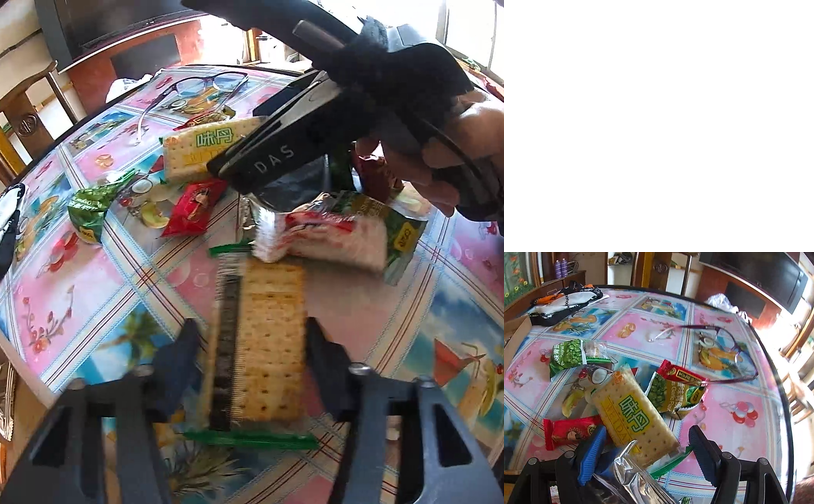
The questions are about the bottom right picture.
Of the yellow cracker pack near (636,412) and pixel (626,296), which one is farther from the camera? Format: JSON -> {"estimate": "pixel (626,296)"}
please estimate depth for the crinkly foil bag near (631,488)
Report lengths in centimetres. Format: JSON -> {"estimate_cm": 5.8}
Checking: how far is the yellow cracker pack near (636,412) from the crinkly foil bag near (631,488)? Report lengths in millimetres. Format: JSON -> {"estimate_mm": 60}
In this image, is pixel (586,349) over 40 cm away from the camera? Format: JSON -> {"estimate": false}
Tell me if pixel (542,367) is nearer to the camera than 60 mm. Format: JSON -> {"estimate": false}
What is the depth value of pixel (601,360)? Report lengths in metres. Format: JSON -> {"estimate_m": 0.165}
